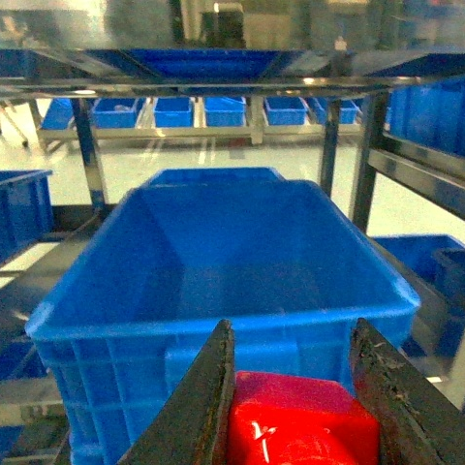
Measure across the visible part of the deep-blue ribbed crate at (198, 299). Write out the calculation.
Real size ~ 34.6 cm
Edge pixels: (36, 348), (374, 248)
Size in pixels = sqrt((374 - 36)**2 + (348 - 248)**2) = 352 px
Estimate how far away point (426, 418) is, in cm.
6.6
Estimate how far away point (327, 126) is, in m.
1.078
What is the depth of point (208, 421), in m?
0.067
